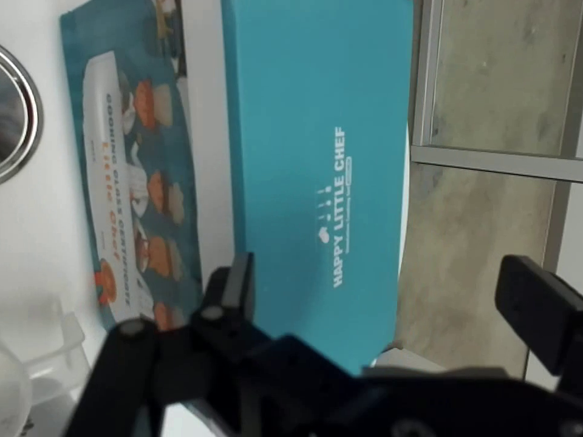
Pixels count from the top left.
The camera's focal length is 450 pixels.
dist the spot at (486, 170) to the spot at (581, 312)? In centimeters, please. -> 161.0 centimeters
Is the spot at (463, 237) at a shallower depth than the spot at (243, 227)? -> no
Using depth, how far is the spot at (463, 237) from the spot at (146, 334)? In centimeters, please. -> 237.3 centimeters
Ranking the spot at (76, 37) and the spot at (146, 334) by distance from the camera, which comes out farther? -> the spot at (76, 37)
The spot at (395, 286) — depth? In centimeters, please. -> 29.5 centimeters
